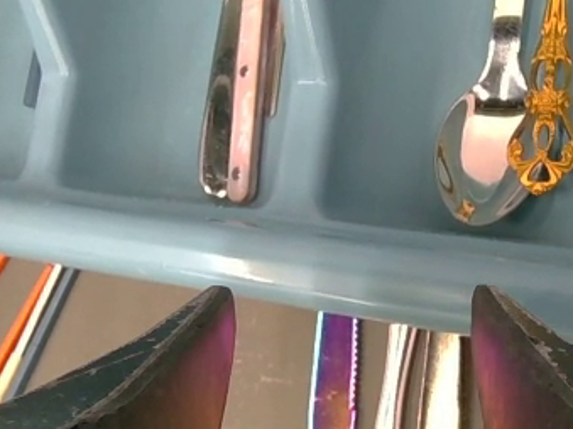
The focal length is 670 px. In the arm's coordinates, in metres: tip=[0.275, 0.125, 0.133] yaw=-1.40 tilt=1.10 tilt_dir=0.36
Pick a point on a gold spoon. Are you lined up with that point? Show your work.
Gold spoon: at (546, 93)
Where the gripper would land if lowered straight down: (394, 306)
Offset right in the image ≈ 0.037 m
Offset up in the image ≈ 0.080 m
Image right, in the arm's axes = (cos(yaw), sin(yaw)) = (cos(-1.40), sin(-1.40)) = (0.170, -0.985)
Image up, in the arm's axes = (-sin(yaw), cos(yaw)) = (0.985, 0.170)
Move = offset right × image right + offset up × image up = 0.037 × (0.170, -0.985) + 0.080 × (0.985, 0.170) = (0.085, -0.023) m
Goal = tip + move = (0.275, 0.125) + (0.085, -0.023) = (0.360, 0.102) m
Distance to move = √(0.085² + (-0.023)²) = 0.088 m
Lined up (within 0.02 m)? 0.088 ≥ 0.02, so no
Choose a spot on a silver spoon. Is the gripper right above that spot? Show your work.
Silver spoon: at (479, 186)
Where the gripper would land if lowered straight down: (394, 306)
Offset right in the image ≈ 0.012 m
Offset up in the image ≈ 0.046 m
Image right, in the arm's axes = (cos(yaw), sin(yaw)) = (cos(-1.40), sin(-1.40)) = (0.170, -0.985)
Image up, in the arm's axes = (-sin(yaw), cos(yaw)) = (0.985, 0.170)
Move = offset right × image right + offset up × image up = 0.012 × (0.170, -0.985) + 0.046 × (0.985, 0.170) = (0.047, -0.004) m
Goal = tip + move = (0.275, 0.125) + (0.047, -0.004) = (0.322, 0.121) m
Distance to move = √(0.047² + (-0.004)²) = 0.047 m
Lined up (within 0.02 m)? 0.047 ≥ 0.02, so no
